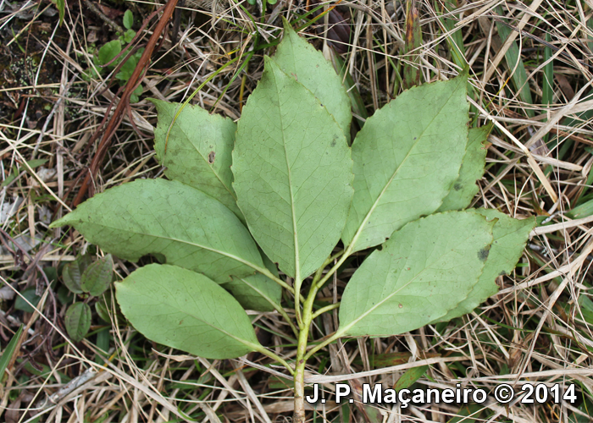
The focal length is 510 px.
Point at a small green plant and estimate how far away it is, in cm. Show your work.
Pixel: (306, 216)
Endpoints: (55, 226), (533, 219)
Size in pixels = √((533 - 55)² + (226 - 219)²) = 478 px
True size ≈ 21.5 cm
Distance from the camera = focal length × true size / size in pixels = 510 × 21.5 / 478 = 22.9 cm
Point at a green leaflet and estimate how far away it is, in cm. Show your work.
Pixel: (291, 174)
Endpoints: (273, 61), (298, 288)
Size in pixels = √((298 - 273)² + (288 - 61)²) = 228 px
True size ≈ 9.8 cm
Distance from the camera = focal length × true size / size in pixels = 510 × 9.8 / 228 = 21.9 cm
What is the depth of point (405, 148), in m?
0.23
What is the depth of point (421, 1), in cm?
25.3
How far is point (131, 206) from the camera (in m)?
0.23
